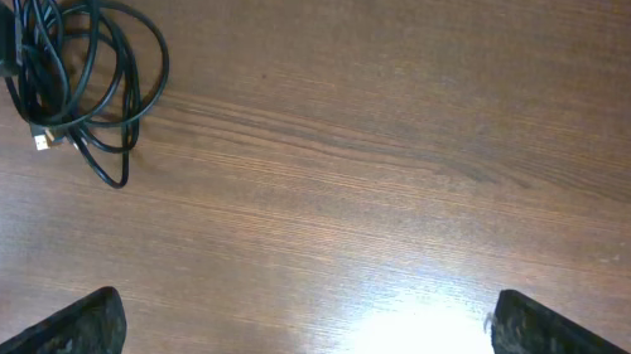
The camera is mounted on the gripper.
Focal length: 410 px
<question>Is the spot at pixel (x=5, y=237) less than 200 millimetres out from the lens? Yes or no?</question>
<answer>No.</answer>
<question>I'm wondering how far the spot at pixel (x=302, y=263) is from the spot at pixel (x=5, y=237). Reply in plain English.</question>
<answer>distance from the spot at pixel (x=5, y=237) to the spot at pixel (x=302, y=263) is roughly 287 millimetres</answer>
<question>Depth to the spot at pixel (x=574, y=119), please. Reply in plain English.</question>
<answer>The camera is separated from the spot at pixel (x=574, y=119) by 422 millimetres.</answer>
